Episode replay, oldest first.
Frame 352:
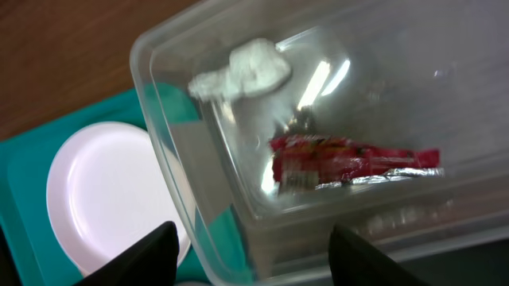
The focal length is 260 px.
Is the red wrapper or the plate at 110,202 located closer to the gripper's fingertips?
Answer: The red wrapper.
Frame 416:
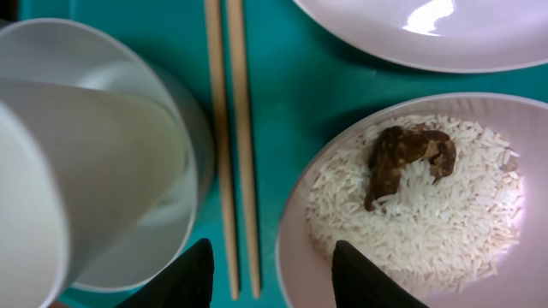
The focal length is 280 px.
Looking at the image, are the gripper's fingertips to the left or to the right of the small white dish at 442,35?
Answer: Left.
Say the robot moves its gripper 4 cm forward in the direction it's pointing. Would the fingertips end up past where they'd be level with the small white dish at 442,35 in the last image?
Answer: Nope.
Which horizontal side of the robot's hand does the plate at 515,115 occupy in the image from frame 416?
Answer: Right.
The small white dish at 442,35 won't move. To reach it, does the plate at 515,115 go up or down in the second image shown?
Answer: Up.
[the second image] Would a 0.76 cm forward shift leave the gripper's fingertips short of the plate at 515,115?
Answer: Yep.
